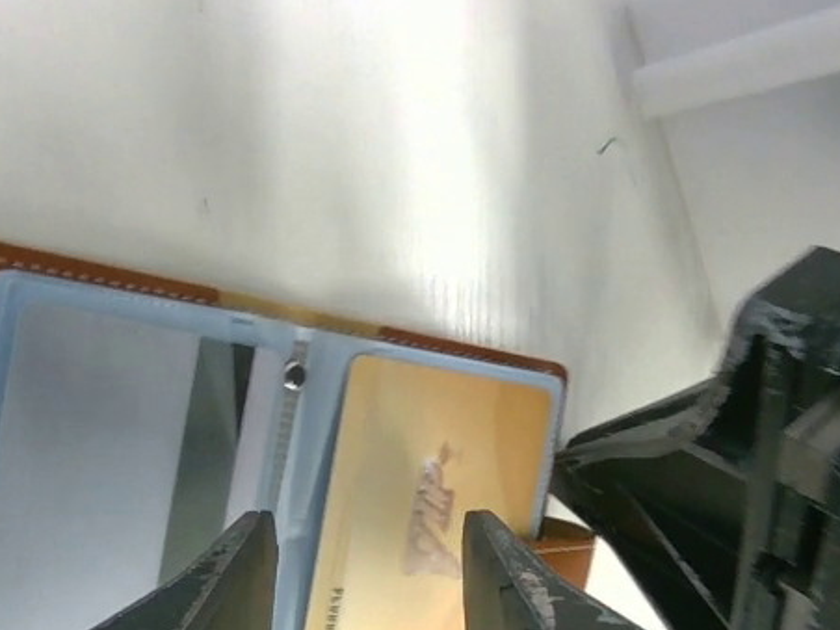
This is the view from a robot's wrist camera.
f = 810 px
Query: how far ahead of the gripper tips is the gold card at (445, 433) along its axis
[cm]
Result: roughly 4.4 cm
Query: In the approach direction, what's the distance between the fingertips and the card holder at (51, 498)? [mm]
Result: roughly 14 mm
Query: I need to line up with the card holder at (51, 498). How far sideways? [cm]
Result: left 6.6 cm
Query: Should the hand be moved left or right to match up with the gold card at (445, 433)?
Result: right
